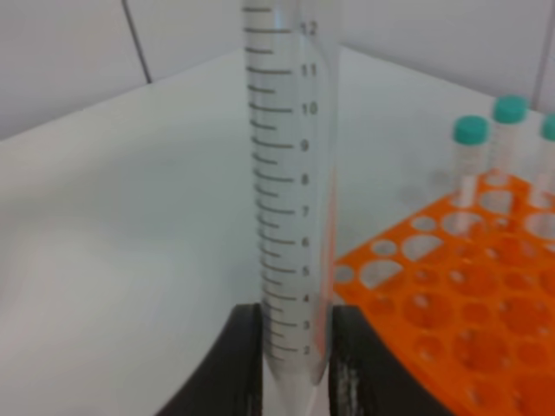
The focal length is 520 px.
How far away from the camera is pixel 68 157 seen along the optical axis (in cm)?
58.5

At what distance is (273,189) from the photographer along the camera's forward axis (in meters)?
0.099

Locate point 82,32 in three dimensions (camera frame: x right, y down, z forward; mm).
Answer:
(-236, -219, 647)

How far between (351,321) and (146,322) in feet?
1.014

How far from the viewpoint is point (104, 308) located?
1.321ft

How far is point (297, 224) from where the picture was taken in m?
0.100

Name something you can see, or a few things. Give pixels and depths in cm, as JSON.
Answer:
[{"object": "rack", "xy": [451, 295], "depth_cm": 30.4}, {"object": "tube", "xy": [290, 199], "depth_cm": 9.9}]

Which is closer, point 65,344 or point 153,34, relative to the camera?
point 65,344

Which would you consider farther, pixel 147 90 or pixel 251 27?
pixel 147 90

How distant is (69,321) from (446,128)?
0.400 metres

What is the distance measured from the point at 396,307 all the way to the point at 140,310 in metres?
0.198

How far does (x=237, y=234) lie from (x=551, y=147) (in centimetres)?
24.7

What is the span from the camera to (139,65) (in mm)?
708

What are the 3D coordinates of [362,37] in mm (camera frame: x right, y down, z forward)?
(118, -237, 718)

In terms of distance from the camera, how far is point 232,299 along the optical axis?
1.297ft

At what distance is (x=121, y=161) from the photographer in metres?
0.566

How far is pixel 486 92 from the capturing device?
0.594 metres

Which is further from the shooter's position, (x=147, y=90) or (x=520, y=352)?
(x=147, y=90)
